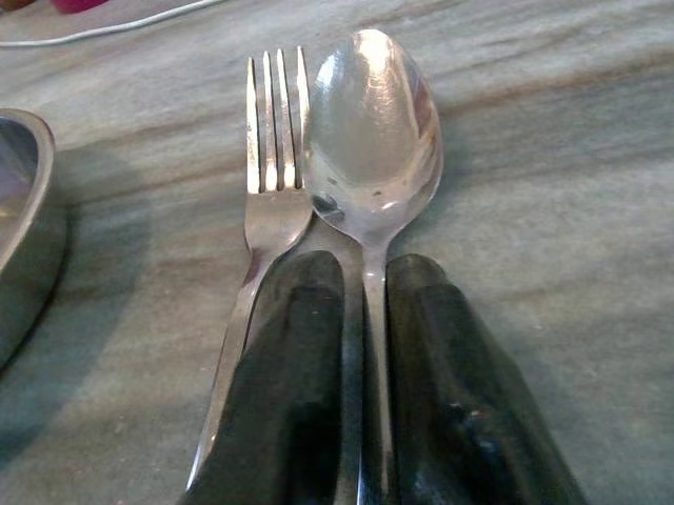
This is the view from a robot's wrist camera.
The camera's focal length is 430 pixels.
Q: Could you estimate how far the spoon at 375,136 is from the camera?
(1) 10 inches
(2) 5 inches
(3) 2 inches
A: 2
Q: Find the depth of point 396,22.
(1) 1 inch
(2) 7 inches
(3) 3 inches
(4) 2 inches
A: 2
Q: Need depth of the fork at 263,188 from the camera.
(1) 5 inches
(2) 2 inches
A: 1
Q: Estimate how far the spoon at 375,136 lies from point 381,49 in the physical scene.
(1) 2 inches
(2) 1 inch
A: 2
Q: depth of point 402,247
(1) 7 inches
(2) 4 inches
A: 2
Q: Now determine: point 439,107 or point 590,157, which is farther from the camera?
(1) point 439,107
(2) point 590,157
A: 1
